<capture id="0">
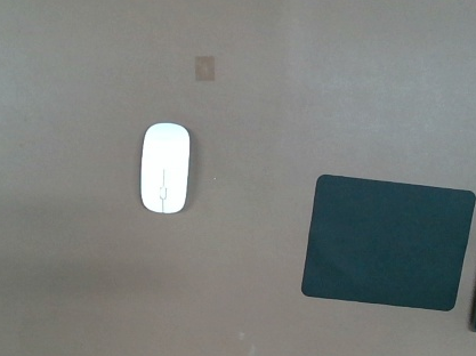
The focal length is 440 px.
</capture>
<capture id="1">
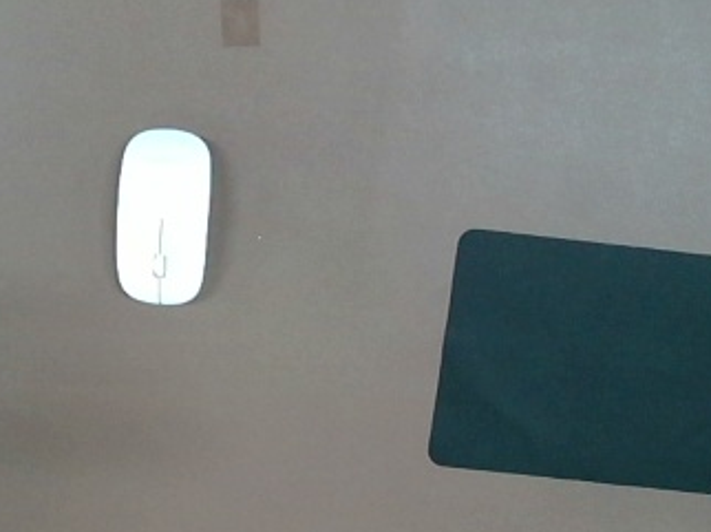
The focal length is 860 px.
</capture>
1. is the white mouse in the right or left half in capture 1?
Left
